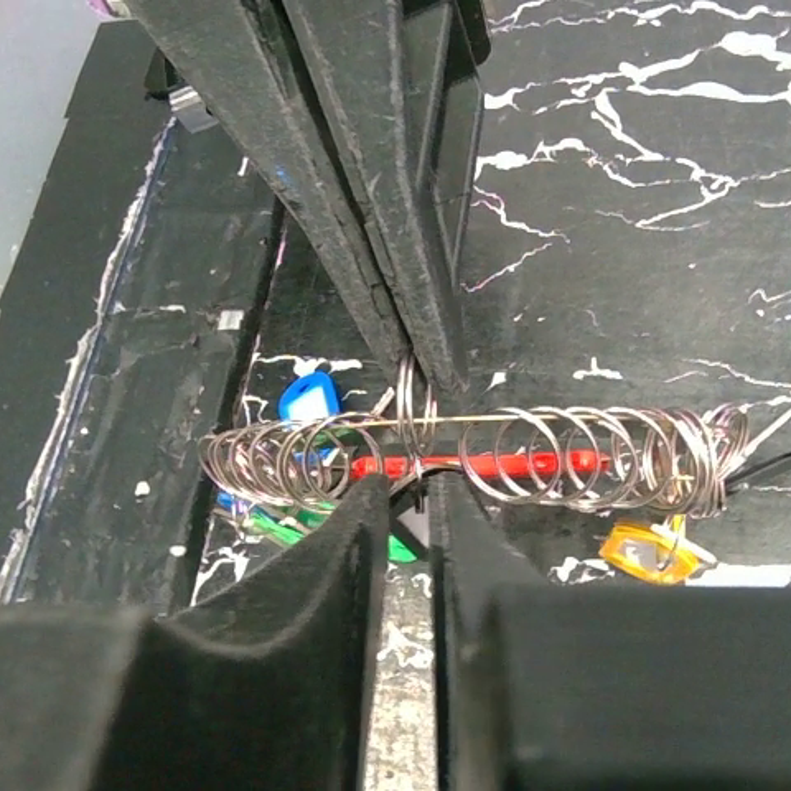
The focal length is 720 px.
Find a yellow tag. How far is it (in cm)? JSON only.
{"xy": [643, 551], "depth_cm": 22.4}
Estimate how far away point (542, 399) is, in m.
0.25
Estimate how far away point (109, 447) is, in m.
0.28
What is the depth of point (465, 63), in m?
0.16
